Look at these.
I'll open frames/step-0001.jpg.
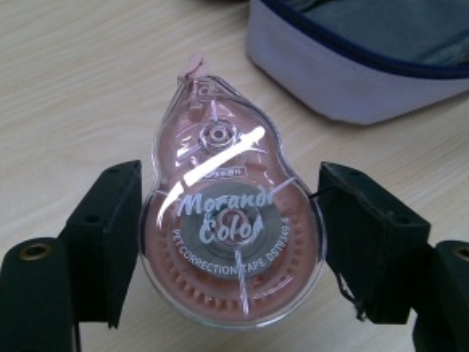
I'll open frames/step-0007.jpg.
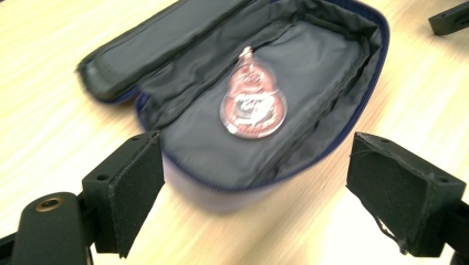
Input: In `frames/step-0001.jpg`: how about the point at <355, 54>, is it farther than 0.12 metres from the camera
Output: yep
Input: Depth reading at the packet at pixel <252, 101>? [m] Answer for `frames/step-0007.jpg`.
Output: About 0.209 metres.
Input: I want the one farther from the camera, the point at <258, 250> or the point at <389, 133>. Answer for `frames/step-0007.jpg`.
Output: The point at <389, 133> is the farther one.
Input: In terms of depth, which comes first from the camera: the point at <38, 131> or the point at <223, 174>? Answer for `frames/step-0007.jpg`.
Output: The point at <223, 174>, I think.
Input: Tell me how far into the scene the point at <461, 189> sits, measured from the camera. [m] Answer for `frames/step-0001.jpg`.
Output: I'd estimate 0.183 metres.
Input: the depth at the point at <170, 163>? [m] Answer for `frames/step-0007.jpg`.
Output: It's about 0.187 metres away.
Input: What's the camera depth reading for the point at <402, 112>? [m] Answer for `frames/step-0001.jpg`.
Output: Somewhere near 0.187 metres.
